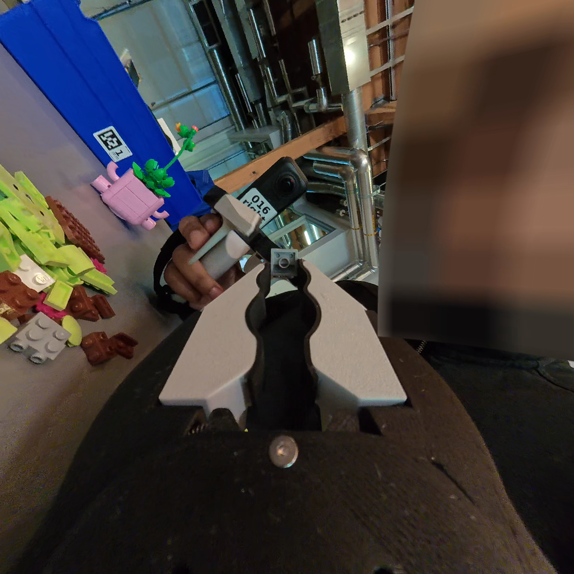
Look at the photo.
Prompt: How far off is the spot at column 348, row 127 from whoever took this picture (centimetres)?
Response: About 265 centimetres

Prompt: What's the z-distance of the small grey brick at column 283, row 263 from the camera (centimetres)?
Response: About 15 centimetres

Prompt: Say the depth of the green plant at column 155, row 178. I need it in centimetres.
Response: About 28 centimetres

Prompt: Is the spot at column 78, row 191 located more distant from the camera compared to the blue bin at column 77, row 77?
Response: No

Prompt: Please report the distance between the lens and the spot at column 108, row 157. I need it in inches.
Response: About 14 inches

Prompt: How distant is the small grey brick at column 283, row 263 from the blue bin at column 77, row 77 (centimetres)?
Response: About 39 centimetres

